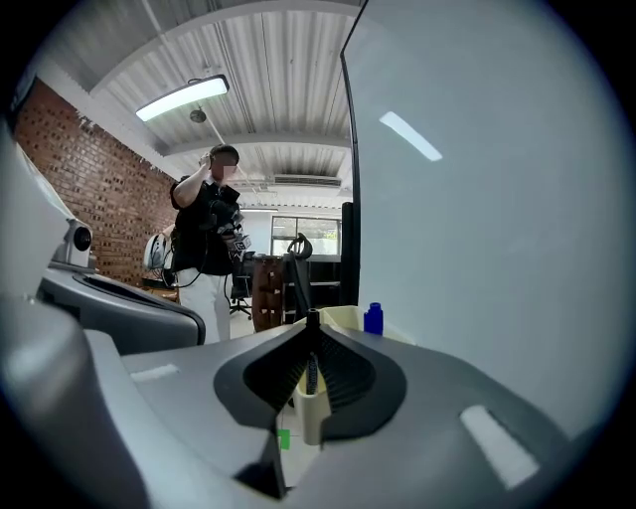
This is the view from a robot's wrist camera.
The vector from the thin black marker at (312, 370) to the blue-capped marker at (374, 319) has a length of 2.5 in.
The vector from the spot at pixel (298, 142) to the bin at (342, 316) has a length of 95.2 in.
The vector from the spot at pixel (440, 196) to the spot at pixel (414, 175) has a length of 1.5 in.
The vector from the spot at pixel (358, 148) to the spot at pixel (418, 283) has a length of 9.4 in.
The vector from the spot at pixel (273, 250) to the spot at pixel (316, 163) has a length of 98.3 in.
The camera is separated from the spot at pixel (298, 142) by 74.7 in.
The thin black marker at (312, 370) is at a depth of 3.9 in.
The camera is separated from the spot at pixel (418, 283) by 4.6 in.
